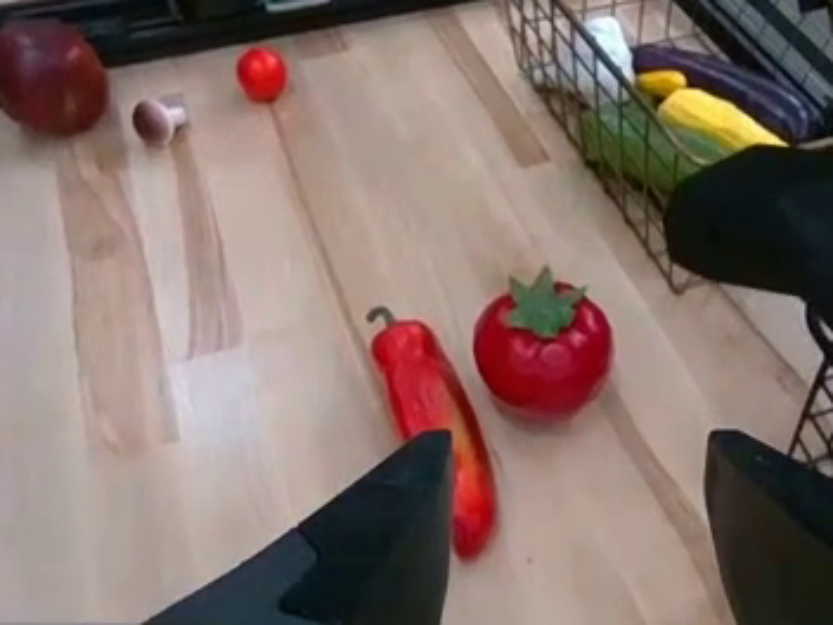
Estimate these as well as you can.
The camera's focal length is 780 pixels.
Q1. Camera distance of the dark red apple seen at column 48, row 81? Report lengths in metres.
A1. I'd estimate 0.475 m.

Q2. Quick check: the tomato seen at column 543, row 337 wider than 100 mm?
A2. nope

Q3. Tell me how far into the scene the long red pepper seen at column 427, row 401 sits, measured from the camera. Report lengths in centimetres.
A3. The depth is 36.7 cm.

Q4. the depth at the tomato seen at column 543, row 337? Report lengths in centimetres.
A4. Around 35.9 cm.

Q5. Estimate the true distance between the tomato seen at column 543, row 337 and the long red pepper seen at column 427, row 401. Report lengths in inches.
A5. Best guess: 2.5 in.

